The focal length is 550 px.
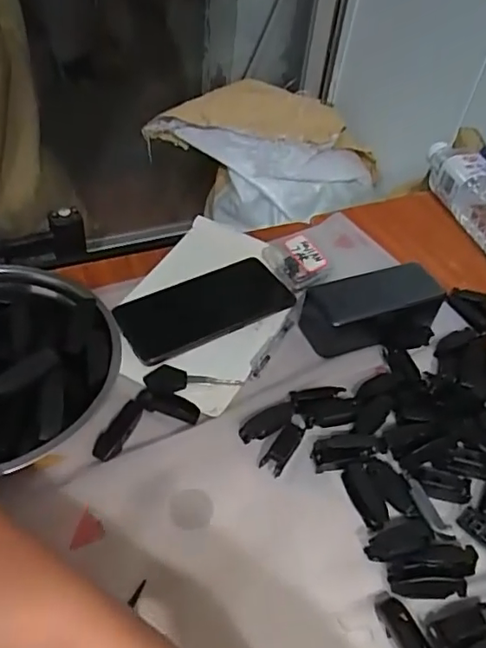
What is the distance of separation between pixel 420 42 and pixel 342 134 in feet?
1.205

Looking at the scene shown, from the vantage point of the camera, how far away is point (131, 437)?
0.437 metres

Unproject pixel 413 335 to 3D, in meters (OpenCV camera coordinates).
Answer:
(0.160, 0.011, 0.519)

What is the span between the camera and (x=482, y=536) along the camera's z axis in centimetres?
40.1

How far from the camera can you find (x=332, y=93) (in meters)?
1.323

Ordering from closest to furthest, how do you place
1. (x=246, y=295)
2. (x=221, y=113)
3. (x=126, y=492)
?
1. (x=126, y=492)
2. (x=246, y=295)
3. (x=221, y=113)

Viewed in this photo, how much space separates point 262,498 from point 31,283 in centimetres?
26.6

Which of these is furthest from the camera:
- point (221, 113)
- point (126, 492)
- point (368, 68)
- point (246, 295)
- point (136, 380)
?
point (368, 68)

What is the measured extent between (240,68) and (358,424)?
1228 millimetres

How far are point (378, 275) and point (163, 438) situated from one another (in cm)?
25.5

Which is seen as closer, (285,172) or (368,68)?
(285,172)

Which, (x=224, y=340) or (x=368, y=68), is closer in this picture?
(x=224, y=340)

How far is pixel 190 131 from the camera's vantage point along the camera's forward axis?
1142mm

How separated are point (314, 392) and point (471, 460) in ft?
0.432

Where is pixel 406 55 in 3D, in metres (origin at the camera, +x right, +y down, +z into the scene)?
(0.381, -0.625, 1.288)

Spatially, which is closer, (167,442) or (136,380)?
(167,442)

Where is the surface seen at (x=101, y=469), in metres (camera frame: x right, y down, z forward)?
(-0.104, 0.108, 0.406)

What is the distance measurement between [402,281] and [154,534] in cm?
31.2

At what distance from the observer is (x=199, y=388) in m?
0.467

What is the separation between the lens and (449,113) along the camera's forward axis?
1423mm

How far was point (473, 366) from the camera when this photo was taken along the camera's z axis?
1.626 ft

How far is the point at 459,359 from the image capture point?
50.2cm

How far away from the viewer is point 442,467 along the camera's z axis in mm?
435
